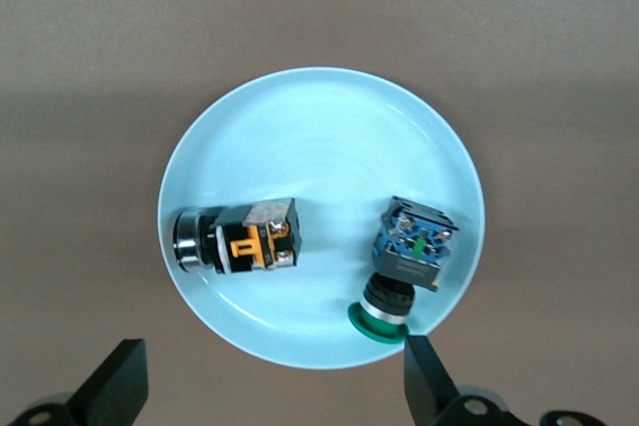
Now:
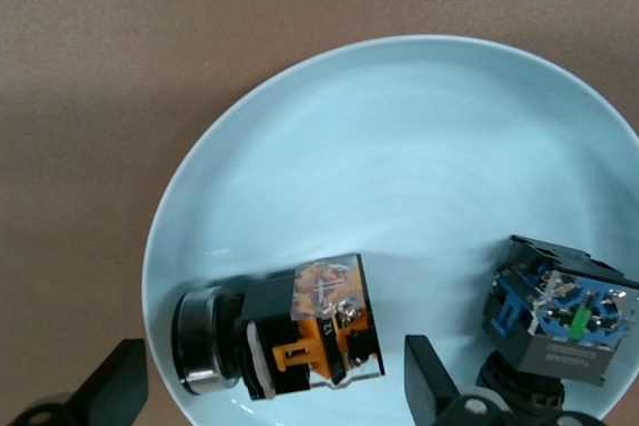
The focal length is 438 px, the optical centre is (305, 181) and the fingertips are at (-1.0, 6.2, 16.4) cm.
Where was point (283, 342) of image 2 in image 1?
[237, 239]
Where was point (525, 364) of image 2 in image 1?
[384, 271]
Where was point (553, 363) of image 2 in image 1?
[401, 271]
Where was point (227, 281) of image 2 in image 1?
[210, 208]
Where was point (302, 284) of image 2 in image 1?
[255, 210]
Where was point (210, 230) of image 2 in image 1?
[202, 175]
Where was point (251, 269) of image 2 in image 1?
[226, 203]
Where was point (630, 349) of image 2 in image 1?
[455, 270]
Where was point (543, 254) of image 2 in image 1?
[403, 205]
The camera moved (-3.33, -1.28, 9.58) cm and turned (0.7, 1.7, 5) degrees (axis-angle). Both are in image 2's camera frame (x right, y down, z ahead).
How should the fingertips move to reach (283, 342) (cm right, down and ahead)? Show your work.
Same point in image 1: (237, 239)
Lens distortion: small
Without the rotation = (237, 239) rotated by (-0.7, -1.7, -5) degrees = (229, 251)
Disparity in y = 251 − 342 = -91 px
Pixels from centre = 251 − 181 = 70 px
Depth = (focal length × move down − pixels from centre × move ahead) ÷ disparity = (438 × (-1.28) − 70 × 9.58) ÷ (-91) = (-560.64 − 670.6) ÷ (-91) = -1231.24 ÷ (-91) = 13.5 cm
Right of the camera = (x − centre x) × depth ÷ focal length = (283 − 305) × 13.5 ÷ 438 = -0.7 cm
Down from the camera = (y − centre y) × depth ÷ focal length = (342 − 181) × 13.5 ÷ 438 = 5.0 cm
From the fingertips = (right, down, depth) − fingertips = (-0.7, 5.0, 13.5) − (-1.0, 6.2, 16.4) = (0.3, -1.2, -2.9) cm
Between the fingers? maybe
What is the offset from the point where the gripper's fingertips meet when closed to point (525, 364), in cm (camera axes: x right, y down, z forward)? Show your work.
Same point in image 1: (384, 271)
Lens distortion: small
Without the rotation = (384, 271) rotated by (-0.7, -1.7, -5) degrees = (379, 269)
Disparity in x = 379 − 525 = -146 px
Pixels from centre = 379 − 305 = 74 px
Depth = (focal length × move right − pixels from centre × move ahead) ÷ disparity = (438 × (-3.33) − 74 × 9.58) ÷ (-146) = (-1458.54 − 708.92) ÷ (-146) = -2167.46 ÷ (-146) = 14.8 cm
Right of the camera = (x − centre x) × depth ÷ focal length = (525 − 305) × 14.8 ÷ 438 = 7.4 cm
Down from the camera = (y − centre y) × depth ÷ focal length = (364 − 181) × 14.8 ÷ 438 = 6.2 cm
From the fingertips = (right, down, depth) − fingertips = (7.4, 6.2, 14.8) − (-1.0, 6.2, 16.4) = (8.4, 0.0, -1.6) cm
Between the fingers? no
